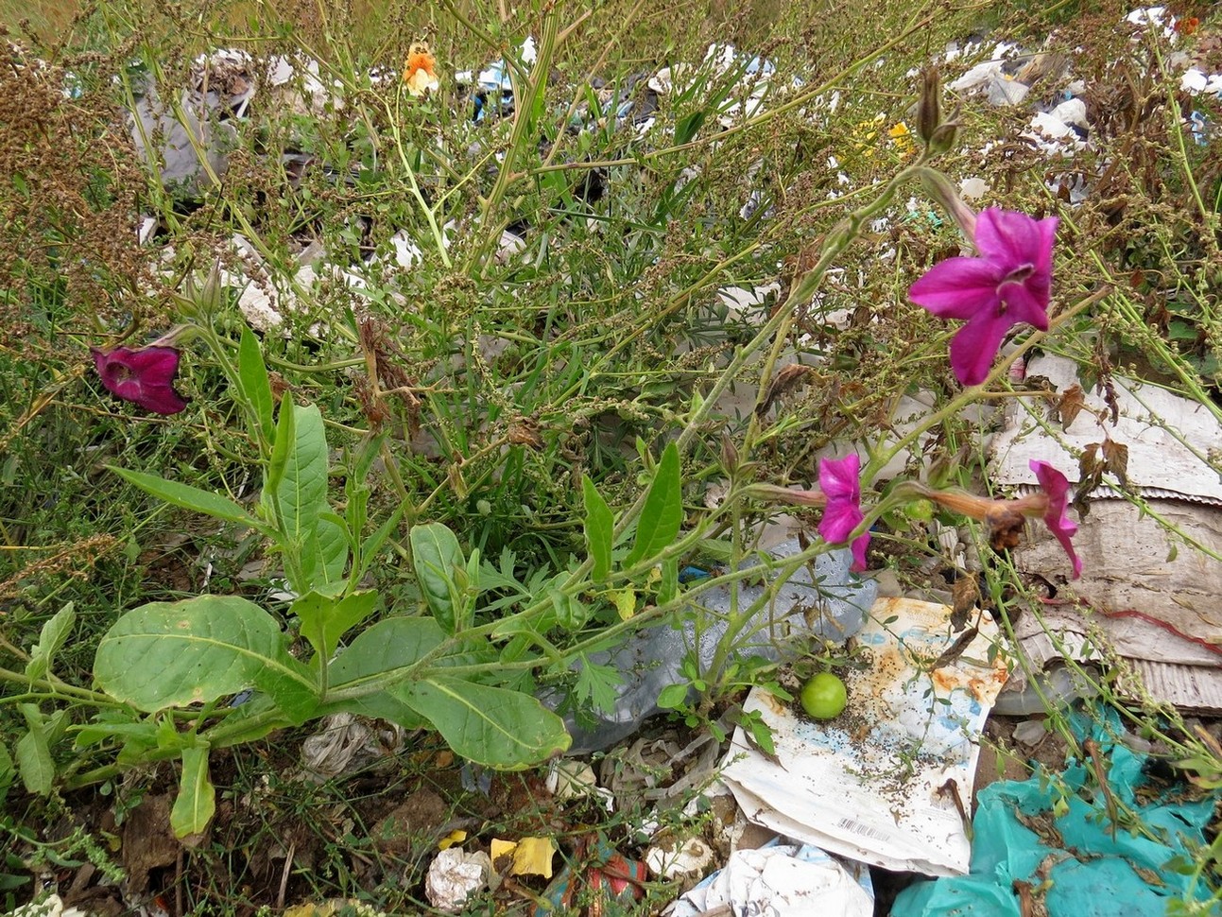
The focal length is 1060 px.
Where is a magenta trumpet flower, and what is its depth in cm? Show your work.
Location: (991, 287)
Endpoints: (951, 367), (1031, 219)
Size in pixels = √((1031 − 951)² + (367 − 219)²) = 168 px
Real size ≈ 6.4 cm
Distance from the camera = focal length × real size / size in pixels = 1060 × 6.4 / 168 = 40.4 cm
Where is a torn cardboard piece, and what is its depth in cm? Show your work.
Location: (881, 750)
Endpoints: (796, 838), (996, 628)
Size in pixels = √((996 − 796)² + (838 − 628)²) = 290 px
Real size ≈ 17.4 cm
Distance from the camera = focal length × real size / size in pixels = 1060 × 17.4 / 290 = 63.6 cm
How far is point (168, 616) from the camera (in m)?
0.481
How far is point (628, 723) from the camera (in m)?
0.648
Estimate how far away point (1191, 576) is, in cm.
71.2
